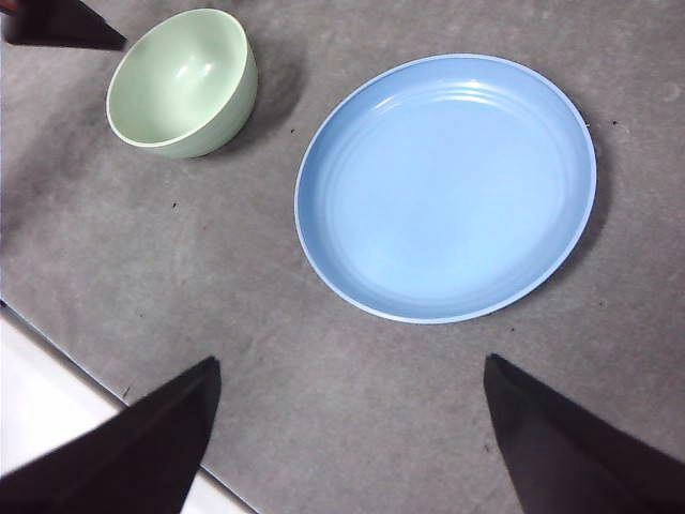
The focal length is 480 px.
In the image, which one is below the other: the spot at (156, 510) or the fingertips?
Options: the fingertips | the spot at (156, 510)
the spot at (156, 510)
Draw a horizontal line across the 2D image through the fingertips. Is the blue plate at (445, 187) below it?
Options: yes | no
no
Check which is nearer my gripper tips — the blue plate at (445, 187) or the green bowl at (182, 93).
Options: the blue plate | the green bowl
the blue plate
